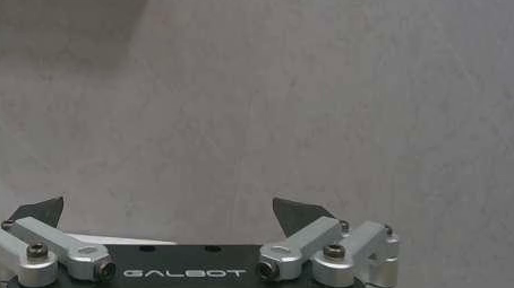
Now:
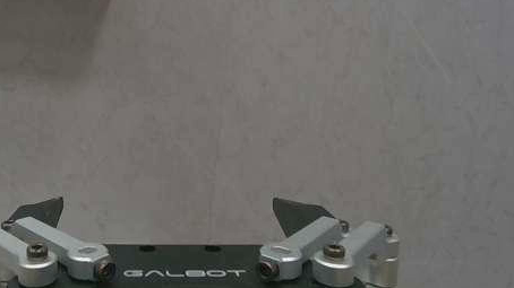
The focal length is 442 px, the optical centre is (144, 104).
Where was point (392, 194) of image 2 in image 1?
[411, 199]
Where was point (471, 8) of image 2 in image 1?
[504, 20]
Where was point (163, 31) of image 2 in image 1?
[198, 28]
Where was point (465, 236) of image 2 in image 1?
[481, 244]
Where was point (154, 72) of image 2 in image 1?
[187, 68]
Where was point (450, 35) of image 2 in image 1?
[480, 46]
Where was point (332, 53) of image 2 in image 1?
[361, 58]
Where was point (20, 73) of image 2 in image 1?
[59, 63]
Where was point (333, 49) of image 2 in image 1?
[363, 54]
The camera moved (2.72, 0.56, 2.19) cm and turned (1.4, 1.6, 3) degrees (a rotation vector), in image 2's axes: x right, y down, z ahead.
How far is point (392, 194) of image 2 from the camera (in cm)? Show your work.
Match in image 1: (411, 199)
Lens distortion: small
Corrected for the turn = (411, 199) rotated by (-1.4, -1.6, -3) degrees = (401, 195)
Parallax in x = 401 - 392 = 9 px, too small to triangulate
Estimated depth ~ 68.1 cm
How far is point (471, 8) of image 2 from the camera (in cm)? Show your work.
Match in image 1: (504, 20)
Lens distortion: too large to triangulate
Estimated depth ~ 65.5 cm
